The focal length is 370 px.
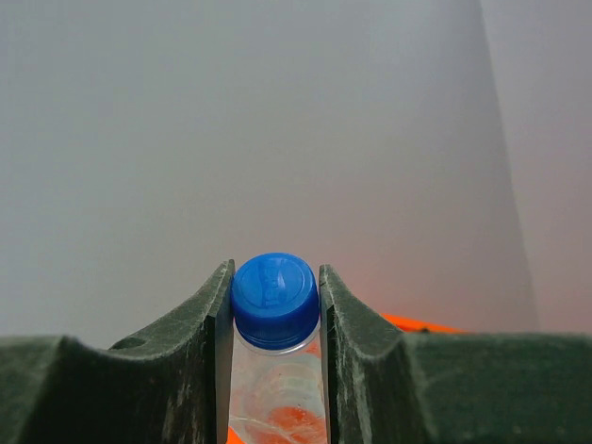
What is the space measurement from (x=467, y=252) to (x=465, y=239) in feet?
0.077

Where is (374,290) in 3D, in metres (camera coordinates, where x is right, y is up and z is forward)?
(0.128, -0.112, 0.600)

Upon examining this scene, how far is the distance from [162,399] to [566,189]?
57.2 cm

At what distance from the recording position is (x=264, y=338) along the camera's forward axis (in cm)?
12.8

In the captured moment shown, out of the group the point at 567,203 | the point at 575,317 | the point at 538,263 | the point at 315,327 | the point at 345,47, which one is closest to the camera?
the point at 315,327

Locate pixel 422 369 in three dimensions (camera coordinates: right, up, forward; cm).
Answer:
(1.3, -1.5, 3.7)

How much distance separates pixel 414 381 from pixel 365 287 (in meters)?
0.572

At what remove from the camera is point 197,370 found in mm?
82

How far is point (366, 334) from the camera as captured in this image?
7.9 cm

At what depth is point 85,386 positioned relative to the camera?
0.146 feet

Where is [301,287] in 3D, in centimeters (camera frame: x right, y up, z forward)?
(0.2, -2.3, 13.1)

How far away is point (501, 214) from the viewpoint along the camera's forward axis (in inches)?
21.09

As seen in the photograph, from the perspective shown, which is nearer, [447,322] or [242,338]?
[242,338]

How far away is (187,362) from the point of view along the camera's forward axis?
75 millimetres

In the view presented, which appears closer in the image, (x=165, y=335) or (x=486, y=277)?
(x=165, y=335)

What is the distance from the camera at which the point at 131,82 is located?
0.377 metres

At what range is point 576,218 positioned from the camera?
1.612ft

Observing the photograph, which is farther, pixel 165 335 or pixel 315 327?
pixel 315 327

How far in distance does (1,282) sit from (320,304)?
443 millimetres

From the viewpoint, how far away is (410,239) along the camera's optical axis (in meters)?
0.561

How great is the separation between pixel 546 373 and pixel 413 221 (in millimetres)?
525

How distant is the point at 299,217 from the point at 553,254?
400mm

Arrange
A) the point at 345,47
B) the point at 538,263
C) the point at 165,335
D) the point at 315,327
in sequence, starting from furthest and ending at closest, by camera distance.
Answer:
the point at 538,263
the point at 345,47
the point at 315,327
the point at 165,335
